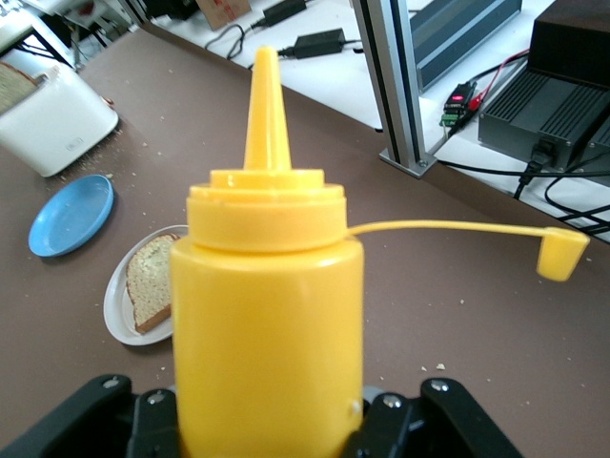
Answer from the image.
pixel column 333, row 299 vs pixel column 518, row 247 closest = pixel column 333, row 299
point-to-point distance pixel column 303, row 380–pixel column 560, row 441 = 36.5 cm
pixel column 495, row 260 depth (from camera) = 43.0 cm
